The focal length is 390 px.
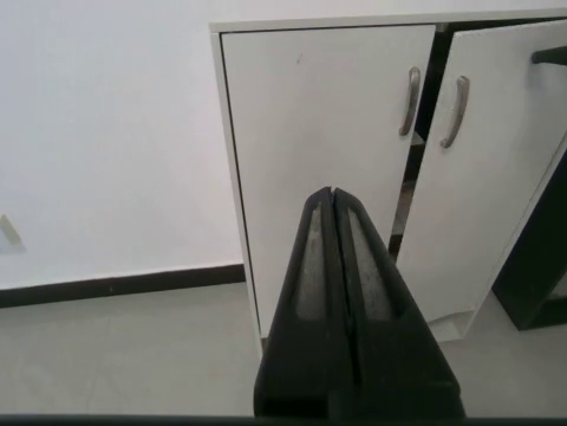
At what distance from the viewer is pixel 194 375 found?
1031mm

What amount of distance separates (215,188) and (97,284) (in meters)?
0.499

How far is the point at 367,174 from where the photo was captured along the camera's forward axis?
2.074 ft

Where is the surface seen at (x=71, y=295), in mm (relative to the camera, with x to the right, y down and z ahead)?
(-639, 248, 1183)

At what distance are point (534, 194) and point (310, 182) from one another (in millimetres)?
447

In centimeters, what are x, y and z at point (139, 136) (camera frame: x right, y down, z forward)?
(-32.1, -17.0, 87.9)

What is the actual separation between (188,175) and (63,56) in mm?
347

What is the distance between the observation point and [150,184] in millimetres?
964

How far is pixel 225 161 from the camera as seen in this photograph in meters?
0.944

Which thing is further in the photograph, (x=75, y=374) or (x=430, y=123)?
(x=75, y=374)

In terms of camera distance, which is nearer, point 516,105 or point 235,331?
point 516,105

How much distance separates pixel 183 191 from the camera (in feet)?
3.239

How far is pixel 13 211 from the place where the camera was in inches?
38.49

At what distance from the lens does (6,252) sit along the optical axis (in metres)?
1.064

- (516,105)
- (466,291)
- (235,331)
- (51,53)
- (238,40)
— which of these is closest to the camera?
(238,40)

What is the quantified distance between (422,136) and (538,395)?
2.672 ft

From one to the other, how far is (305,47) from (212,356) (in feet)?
2.849

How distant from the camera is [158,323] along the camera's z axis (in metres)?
1.138

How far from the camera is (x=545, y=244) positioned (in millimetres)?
930

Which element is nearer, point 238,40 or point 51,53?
point 238,40

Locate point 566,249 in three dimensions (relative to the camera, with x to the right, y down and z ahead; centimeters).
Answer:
(66.2, 8.4, 86.5)

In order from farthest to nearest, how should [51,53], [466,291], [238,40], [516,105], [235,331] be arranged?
[235,331] → [466,291] → [51,53] → [516,105] → [238,40]

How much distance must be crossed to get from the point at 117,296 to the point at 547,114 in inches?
46.85
